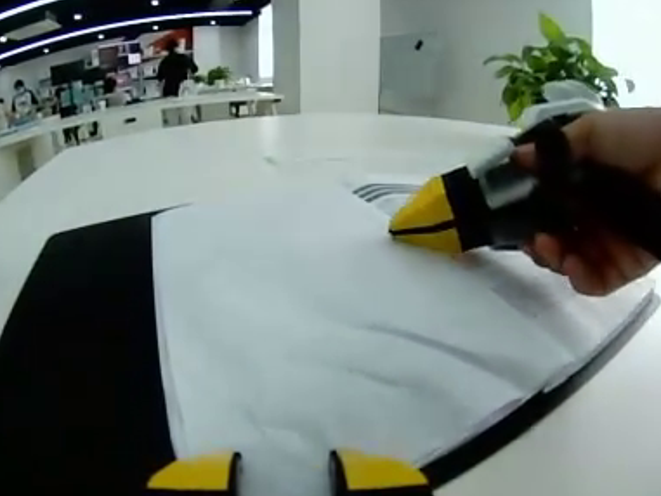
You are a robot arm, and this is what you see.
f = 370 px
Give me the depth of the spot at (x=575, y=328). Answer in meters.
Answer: 0.175 m
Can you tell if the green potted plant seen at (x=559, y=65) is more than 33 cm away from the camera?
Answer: yes
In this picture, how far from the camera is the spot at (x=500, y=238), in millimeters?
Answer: 213 mm
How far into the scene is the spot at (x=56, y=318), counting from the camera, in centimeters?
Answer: 17.5 cm
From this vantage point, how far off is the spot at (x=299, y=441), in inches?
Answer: 4.8 in
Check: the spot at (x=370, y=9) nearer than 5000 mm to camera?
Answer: yes
